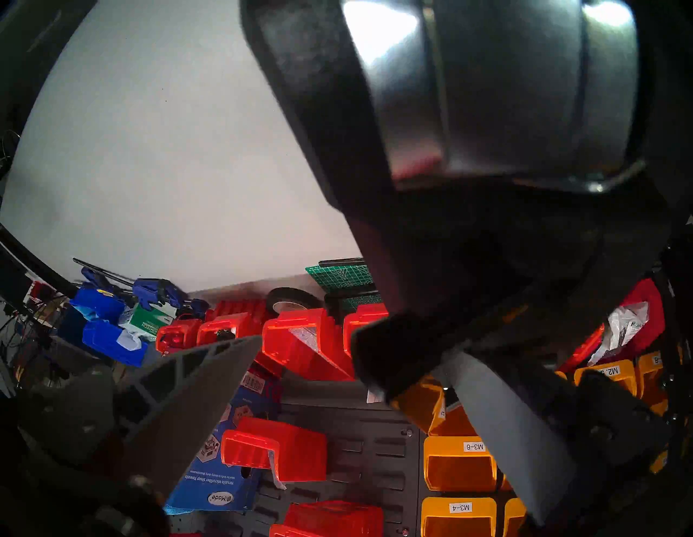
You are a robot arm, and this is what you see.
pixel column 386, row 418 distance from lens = 43.4 cm.
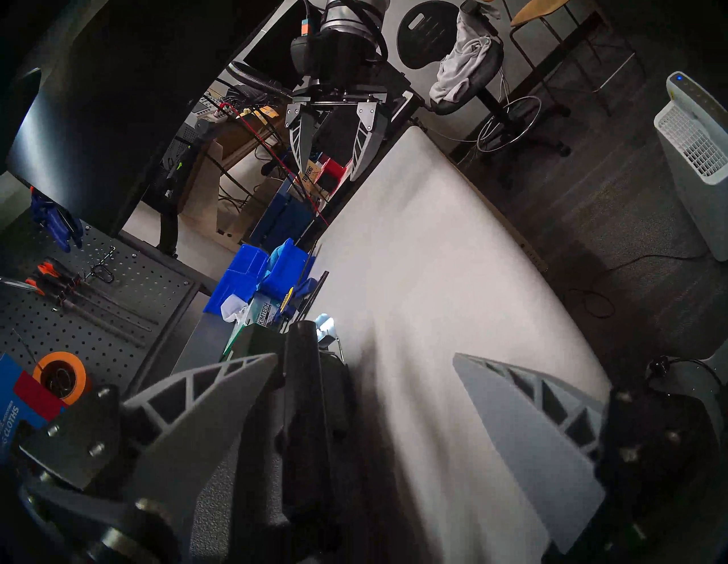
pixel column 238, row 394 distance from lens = 8.6 cm.
